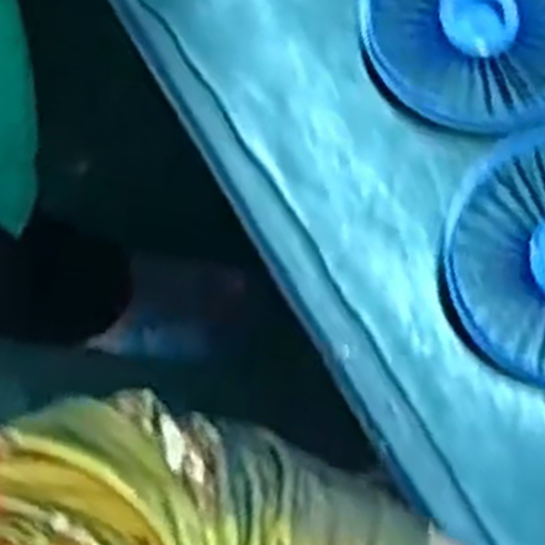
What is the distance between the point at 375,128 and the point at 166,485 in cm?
16.3

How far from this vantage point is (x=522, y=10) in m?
0.421

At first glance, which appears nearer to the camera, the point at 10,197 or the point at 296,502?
the point at 296,502

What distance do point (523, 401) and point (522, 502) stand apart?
34mm

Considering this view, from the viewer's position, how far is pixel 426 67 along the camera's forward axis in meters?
0.419

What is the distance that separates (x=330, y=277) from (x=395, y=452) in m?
0.065

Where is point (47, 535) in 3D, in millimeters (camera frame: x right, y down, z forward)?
(-54, 63, 283)

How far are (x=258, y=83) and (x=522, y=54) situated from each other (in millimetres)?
100

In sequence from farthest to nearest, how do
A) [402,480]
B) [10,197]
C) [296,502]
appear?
[10,197]
[402,480]
[296,502]

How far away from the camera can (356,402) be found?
1.325 feet

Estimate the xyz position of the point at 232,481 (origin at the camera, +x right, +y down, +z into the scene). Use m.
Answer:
(-0.011, 0.060, 0.339)

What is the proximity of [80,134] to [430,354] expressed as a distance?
2.370ft

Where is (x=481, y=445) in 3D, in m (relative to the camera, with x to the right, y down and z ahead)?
(0.072, 0.059, 0.397)

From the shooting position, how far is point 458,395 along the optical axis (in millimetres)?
399

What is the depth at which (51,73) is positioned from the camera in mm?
1048

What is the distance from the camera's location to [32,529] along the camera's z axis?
284 mm

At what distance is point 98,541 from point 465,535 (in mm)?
151

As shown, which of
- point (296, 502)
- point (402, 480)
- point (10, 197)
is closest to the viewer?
point (296, 502)

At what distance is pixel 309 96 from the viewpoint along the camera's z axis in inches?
16.86

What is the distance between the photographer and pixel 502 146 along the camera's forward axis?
411 millimetres

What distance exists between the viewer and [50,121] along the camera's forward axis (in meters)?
1.058

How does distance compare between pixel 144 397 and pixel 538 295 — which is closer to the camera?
pixel 144 397
